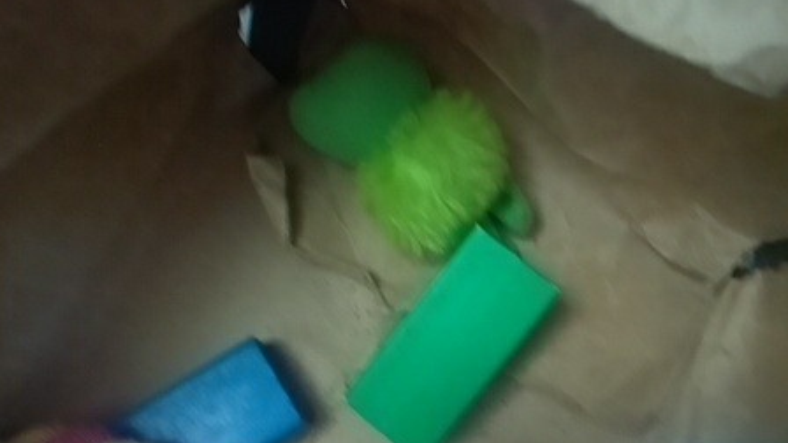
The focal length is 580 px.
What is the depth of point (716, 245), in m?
0.166
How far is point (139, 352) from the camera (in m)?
0.187
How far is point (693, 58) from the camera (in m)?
0.077
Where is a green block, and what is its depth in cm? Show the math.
Location: (488, 301)
Edges: (383, 433), (520, 259)
Size in the image = √((520 - 383)² + (433 - 259)²) = 221 px
Physical size ≈ 6.4 cm
Depth = focal length · physical size / size in the image = 580 · 6.4 / 221 = 16.8 cm
